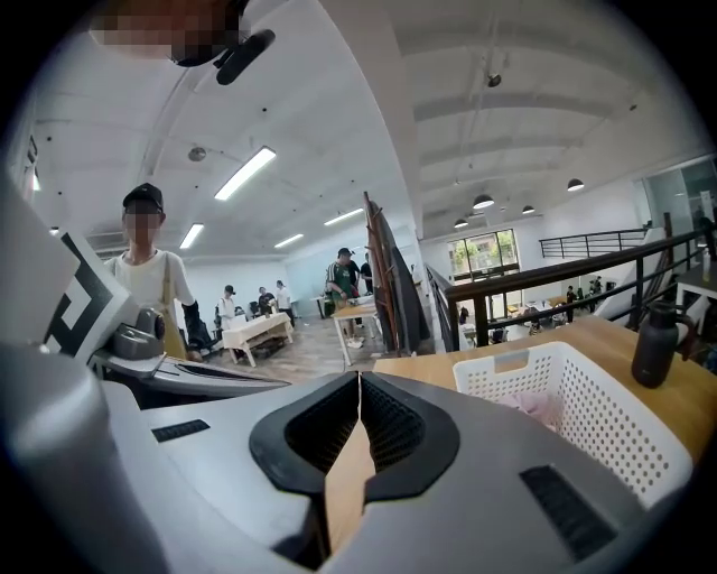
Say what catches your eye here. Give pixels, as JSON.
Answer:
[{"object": "black bottle", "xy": [652, 343]}]

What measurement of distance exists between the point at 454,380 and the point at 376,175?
4692 mm

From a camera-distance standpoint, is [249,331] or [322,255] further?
[322,255]

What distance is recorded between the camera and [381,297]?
3.760ft

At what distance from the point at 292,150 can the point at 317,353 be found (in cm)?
371.6

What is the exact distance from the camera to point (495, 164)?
11.102ft

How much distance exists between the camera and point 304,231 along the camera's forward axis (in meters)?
5.475

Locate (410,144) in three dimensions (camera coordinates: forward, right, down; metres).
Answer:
(1.126, 0.415, -1.185)

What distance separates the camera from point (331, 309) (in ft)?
8.589

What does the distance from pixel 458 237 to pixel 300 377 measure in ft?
22.651

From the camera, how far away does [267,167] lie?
8.881 ft

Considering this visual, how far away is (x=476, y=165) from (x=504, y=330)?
177.62 inches

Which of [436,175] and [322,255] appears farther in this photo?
[322,255]

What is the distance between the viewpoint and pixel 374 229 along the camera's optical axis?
1.097m

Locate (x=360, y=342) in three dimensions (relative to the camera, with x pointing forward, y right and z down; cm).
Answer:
(273.2, -0.8, 94.1)

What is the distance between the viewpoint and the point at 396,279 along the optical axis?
44.38 inches

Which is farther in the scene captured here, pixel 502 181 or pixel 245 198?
pixel 502 181

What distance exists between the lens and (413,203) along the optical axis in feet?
8.729
